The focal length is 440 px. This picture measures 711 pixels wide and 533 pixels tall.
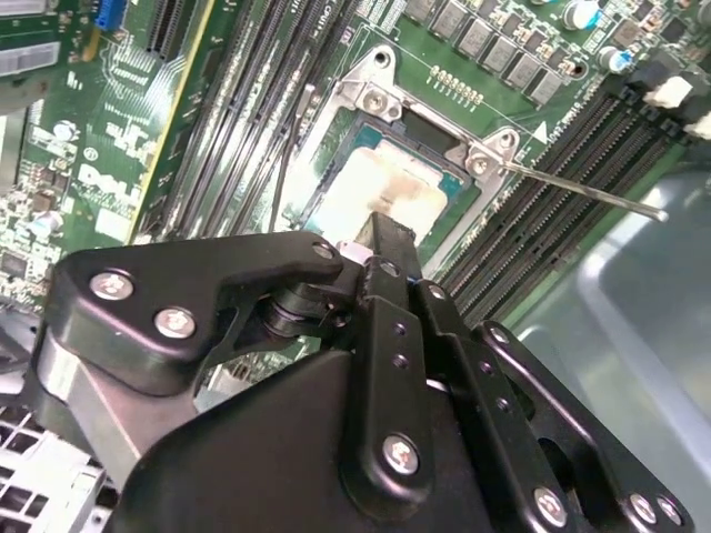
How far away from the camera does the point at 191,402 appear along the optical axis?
0.236ft

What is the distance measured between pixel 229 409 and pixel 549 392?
79 millimetres

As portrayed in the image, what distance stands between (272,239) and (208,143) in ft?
0.267

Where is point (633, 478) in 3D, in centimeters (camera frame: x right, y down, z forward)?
(5.8, 4.5, 9.0)

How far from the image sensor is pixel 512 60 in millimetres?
152

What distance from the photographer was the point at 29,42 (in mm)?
117

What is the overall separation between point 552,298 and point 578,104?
86mm

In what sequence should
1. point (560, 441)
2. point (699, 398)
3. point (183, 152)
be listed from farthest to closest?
point (183, 152)
point (699, 398)
point (560, 441)

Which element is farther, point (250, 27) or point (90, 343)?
point (250, 27)

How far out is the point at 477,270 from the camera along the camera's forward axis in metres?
0.197

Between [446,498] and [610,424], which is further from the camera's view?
[610,424]

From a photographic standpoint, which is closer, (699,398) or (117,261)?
(117,261)

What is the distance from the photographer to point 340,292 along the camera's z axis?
0.373 feet

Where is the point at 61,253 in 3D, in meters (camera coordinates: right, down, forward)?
(-0.135, -0.004, 0.202)

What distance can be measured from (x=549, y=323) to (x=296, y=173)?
0.427 feet

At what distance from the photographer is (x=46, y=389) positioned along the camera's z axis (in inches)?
2.90

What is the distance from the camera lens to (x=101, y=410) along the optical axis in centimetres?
6.5

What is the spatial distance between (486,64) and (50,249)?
202 mm

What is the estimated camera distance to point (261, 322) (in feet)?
0.366

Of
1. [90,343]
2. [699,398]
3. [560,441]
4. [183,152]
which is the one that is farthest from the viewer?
[183,152]

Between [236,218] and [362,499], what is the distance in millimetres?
146

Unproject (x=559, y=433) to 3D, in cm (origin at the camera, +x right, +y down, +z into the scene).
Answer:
(4.8, 4.0, 10.3)

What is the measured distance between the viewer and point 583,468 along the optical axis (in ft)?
0.311
